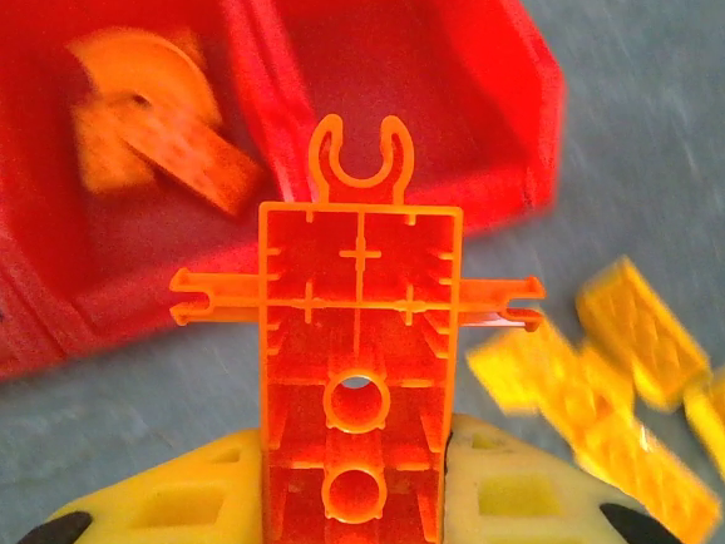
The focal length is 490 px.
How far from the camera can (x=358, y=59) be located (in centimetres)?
30.0

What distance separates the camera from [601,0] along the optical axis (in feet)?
1.09

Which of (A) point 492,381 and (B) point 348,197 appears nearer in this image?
(B) point 348,197

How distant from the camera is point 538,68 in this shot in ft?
0.71

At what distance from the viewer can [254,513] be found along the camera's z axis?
64 mm

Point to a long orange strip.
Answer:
(359, 344)

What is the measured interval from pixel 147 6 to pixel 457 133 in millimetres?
183

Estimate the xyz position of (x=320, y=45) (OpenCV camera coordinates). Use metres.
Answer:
(-0.026, -0.139, 0.301)

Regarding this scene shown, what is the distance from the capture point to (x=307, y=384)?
0.09m

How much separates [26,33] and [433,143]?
21.8cm

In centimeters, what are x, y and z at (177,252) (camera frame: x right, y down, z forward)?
(-9.7, -1.0, 25.7)

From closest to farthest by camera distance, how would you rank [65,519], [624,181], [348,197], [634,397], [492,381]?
[65,519] < [348,197] < [492,381] < [634,397] < [624,181]

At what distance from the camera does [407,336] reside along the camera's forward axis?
0.08 meters

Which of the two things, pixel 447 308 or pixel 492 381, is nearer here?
pixel 447 308

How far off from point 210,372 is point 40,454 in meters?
0.09

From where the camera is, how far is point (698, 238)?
0.29m

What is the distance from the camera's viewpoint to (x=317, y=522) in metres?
0.08

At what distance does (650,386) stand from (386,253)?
215mm
